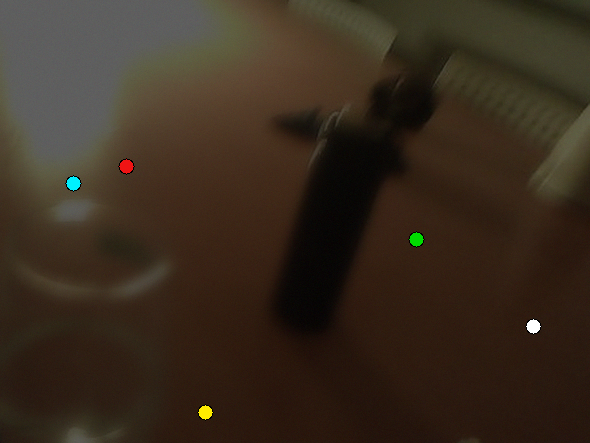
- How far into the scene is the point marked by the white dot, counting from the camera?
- 647 mm
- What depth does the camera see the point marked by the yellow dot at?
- 444 mm
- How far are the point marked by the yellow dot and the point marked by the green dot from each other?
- 397 mm
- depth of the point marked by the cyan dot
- 675 mm
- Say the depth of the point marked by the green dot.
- 751 mm
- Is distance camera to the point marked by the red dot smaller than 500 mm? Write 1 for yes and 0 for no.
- 0
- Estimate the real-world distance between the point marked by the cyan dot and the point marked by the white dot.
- 535 mm
